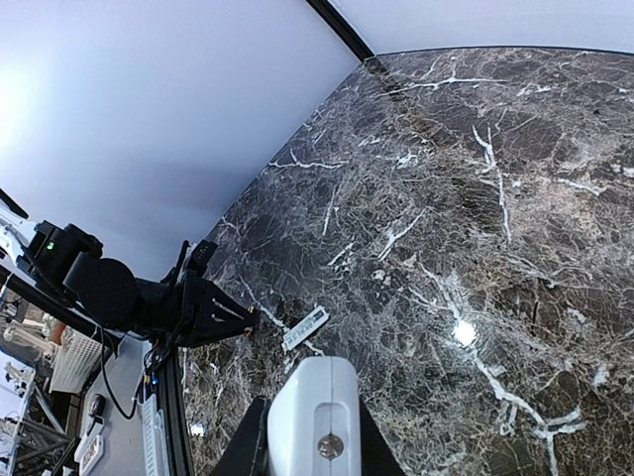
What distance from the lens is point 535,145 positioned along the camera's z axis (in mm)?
270

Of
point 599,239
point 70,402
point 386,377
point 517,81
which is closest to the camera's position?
point 599,239

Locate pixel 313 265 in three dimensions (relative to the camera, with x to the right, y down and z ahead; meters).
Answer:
(0.007, 0.032, 0.415)

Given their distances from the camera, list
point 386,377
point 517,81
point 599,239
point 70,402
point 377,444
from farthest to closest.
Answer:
1. point 70,402
2. point 517,81
3. point 386,377
4. point 599,239
5. point 377,444

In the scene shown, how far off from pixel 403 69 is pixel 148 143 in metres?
0.548

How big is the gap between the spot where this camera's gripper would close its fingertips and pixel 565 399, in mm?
176

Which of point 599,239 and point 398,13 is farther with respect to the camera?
point 398,13

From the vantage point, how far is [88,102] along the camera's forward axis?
23.10 inches

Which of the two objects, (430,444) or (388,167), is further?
(388,167)

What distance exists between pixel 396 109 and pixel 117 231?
2.144 feet

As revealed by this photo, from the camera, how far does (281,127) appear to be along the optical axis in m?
0.765

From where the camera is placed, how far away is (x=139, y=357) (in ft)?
2.142

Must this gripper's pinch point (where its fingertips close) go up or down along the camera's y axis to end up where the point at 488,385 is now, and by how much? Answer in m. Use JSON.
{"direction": "down", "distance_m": 0.049}

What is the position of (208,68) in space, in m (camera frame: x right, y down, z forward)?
(-0.217, -0.371, 0.659)

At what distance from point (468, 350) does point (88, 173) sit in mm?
773

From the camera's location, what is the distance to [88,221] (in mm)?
677

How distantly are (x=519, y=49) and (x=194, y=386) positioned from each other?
66.5 cm

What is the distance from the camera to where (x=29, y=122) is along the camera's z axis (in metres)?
0.544

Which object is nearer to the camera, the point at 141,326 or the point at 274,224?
the point at 141,326

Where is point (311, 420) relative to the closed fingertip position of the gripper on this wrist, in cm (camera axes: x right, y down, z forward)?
(0.0, -1.4, -3.0)

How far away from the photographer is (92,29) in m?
0.529

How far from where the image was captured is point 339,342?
12.45 inches

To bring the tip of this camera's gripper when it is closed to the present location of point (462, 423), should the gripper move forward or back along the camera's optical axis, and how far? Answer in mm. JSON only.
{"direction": "forward", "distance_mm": 99}

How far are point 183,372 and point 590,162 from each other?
1.927ft

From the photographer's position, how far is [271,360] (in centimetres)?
36.6

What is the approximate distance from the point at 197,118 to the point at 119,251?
36.4 centimetres

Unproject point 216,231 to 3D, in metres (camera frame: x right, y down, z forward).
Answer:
(-0.202, -0.016, 0.734)
